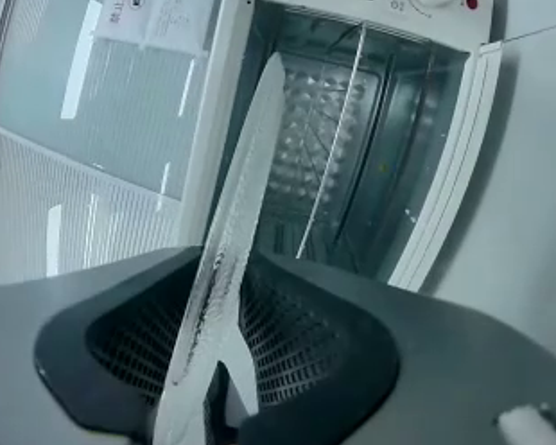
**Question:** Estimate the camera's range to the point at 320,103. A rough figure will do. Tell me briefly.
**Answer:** Approximately 43 cm.

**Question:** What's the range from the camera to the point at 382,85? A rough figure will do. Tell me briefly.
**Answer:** 39 cm or so.

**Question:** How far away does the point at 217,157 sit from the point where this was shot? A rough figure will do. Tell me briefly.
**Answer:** Estimated at 24 cm.

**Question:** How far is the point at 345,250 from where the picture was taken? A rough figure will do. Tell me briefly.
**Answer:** 50 cm.

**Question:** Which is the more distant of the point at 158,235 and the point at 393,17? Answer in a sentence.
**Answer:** The point at 158,235 is the farther one.

